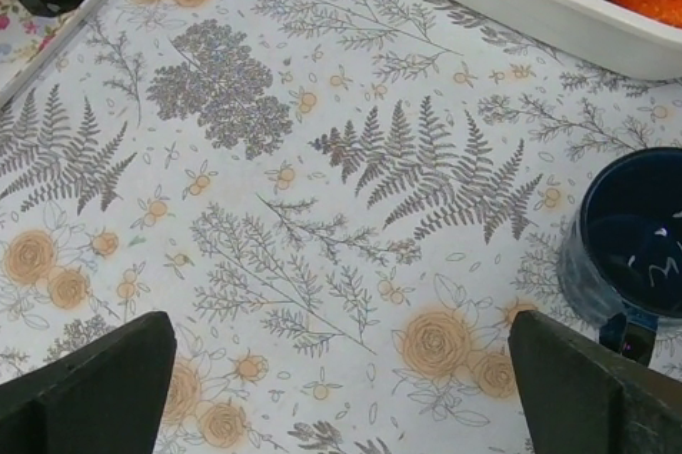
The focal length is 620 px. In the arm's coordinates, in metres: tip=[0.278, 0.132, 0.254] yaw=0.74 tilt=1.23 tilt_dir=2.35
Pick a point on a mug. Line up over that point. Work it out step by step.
Mug: at (665, 254)
Where the gripper would land: (393, 416)
Offset right in the image ≈ 0.171 m
Offset up in the image ≈ 0.092 m
Image right, in the arm's axes = (cos(yaw), sin(yaw)) = (cos(0.74), sin(0.74)) = (0.738, 0.674)
Image up, in the arm's axes = (-sin(yaw), cos(yaw)) = (-0.674, 0.738)
Move = offset right * image right + offset up * image up = 0.171 * (0.738, 0.674) + 0.092 * (-0.674, 0.738) = (0.064, 0.183) m
Target = tip + move = (0.278, 0.132) + (0.064, 0.183) = (0.342, 0.315) m
Length of the move = sqrt(0.064^2 + 0.183^2) = 0.194 m
Already lined up (within 0.02 m)? 0.194 >= 0.02, so no
